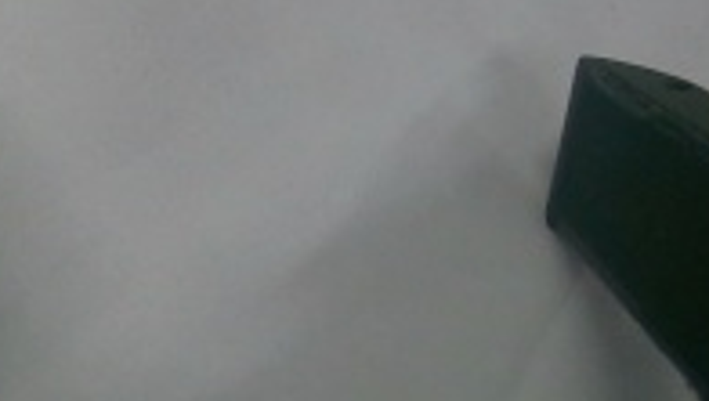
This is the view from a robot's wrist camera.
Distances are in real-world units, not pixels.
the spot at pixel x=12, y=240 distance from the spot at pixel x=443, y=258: 5 cm
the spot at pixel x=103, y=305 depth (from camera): 9 cm
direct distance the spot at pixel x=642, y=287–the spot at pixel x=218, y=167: 5 cm
